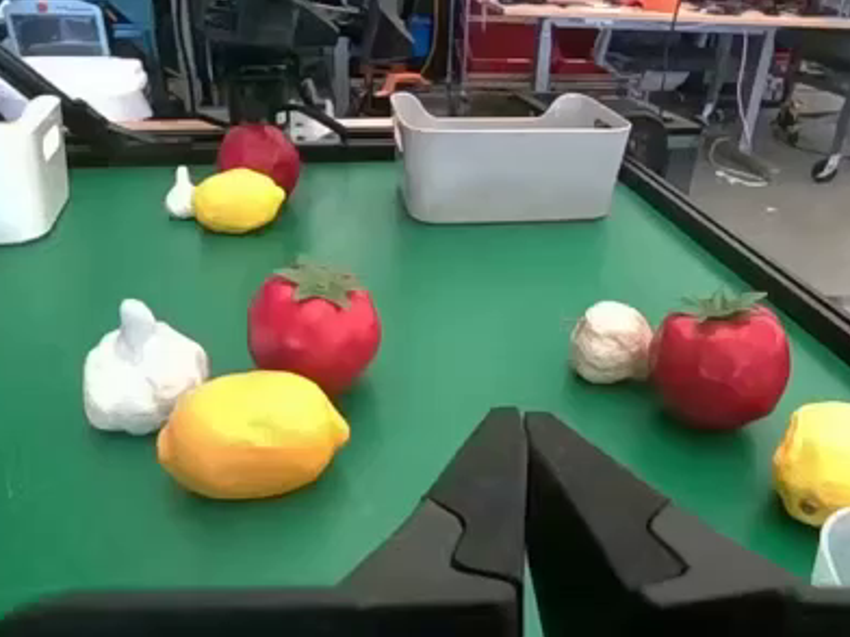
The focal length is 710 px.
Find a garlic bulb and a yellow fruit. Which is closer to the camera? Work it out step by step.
Garlic bulb: pixel (612, 336), depth ≈ 37.9 cm
Yellow fruit: pixel (254, 434), depth ≈ 28.8 cm
Comparison: 28.8 < 37.9
Closer: yellow fruit
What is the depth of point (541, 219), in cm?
60.5
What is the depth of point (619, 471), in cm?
8.3
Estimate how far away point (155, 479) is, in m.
0.313
